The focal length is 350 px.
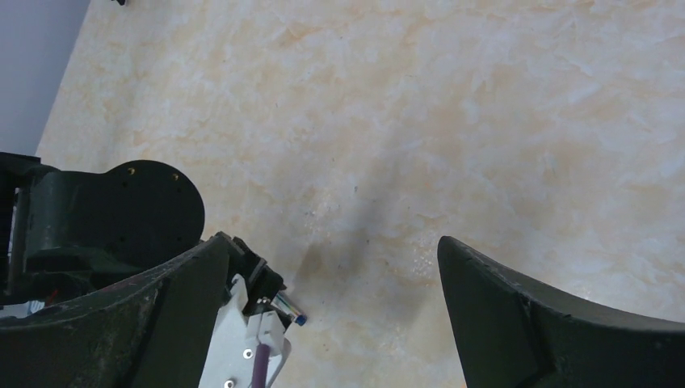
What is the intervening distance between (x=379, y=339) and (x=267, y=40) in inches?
15.29

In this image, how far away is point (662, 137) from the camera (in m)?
0.258

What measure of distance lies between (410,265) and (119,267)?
0.785 feet

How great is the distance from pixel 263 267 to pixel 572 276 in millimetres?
240

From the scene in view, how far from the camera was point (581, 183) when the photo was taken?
0.277 m

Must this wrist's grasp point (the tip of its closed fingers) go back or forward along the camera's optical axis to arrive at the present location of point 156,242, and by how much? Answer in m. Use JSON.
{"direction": "forward", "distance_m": 0.021}

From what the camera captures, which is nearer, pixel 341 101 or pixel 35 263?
pixel 35 263

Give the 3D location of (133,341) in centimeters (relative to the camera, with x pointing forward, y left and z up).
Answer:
(7.7, 4.7, -3.2)

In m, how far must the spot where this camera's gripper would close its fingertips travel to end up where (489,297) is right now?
0.068

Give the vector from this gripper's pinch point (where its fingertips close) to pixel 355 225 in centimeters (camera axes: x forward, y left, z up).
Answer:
(21.3, -1.7, -0.9)

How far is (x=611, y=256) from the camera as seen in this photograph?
0.262 meters

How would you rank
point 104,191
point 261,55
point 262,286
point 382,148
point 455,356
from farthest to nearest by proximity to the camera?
point 261,55, point 382,148, point 455,356, point 262,286, point 104,191

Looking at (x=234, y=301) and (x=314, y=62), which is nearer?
(x=234, y=301)

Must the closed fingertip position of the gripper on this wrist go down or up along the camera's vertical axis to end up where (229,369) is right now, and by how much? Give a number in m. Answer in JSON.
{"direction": "down", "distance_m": 0.082}

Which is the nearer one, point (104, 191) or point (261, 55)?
point (104, 191)

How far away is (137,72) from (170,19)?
106 mm

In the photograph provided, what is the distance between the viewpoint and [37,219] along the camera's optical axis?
0.160 meters

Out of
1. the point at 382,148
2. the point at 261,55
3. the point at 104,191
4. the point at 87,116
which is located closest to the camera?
the point at 104,191

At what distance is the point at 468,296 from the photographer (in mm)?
115

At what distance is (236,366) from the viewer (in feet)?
0.673

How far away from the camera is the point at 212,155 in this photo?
47.5cm

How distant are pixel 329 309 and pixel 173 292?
0.935ft

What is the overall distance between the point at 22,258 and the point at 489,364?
9.22 inches

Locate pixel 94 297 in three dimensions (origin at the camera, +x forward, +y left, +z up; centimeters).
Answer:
(8.3, 6.0, -2.4)

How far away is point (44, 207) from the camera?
0.500 ft

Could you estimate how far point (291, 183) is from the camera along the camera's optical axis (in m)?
0.408

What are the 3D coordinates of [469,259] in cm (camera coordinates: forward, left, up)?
(11.5, -4.2, -2.1)
